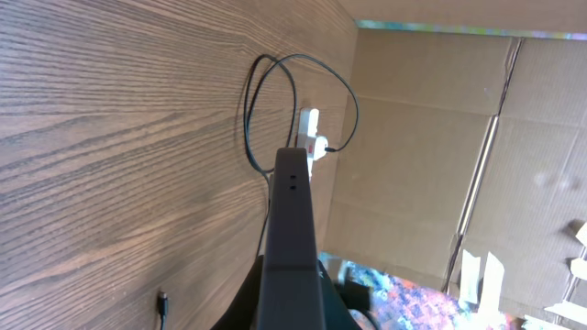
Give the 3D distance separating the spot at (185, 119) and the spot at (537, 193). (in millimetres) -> My estimate is 959 millimetres.
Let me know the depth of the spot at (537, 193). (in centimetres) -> Roughly 83.4 centimetres from the viewpoint.
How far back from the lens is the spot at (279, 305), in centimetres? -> I'd say 6.4 centimetres.
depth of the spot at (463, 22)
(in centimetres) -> About 74.6 centimetres from the camera.
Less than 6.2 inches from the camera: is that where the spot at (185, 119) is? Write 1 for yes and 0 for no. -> 0
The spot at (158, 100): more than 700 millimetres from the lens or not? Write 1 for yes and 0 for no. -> 0
